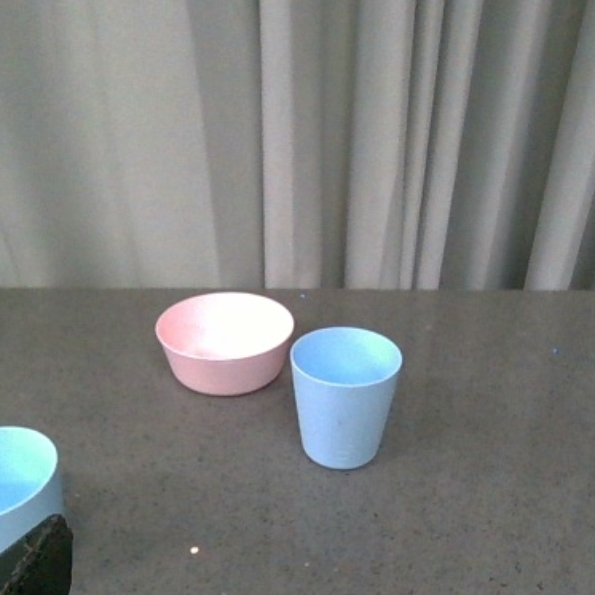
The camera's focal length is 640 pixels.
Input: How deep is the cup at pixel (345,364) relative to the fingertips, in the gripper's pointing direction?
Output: 35.5 cm.
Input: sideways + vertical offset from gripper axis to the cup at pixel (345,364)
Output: The gripper should go 4.1 cm to the right and 15.9 cm down.
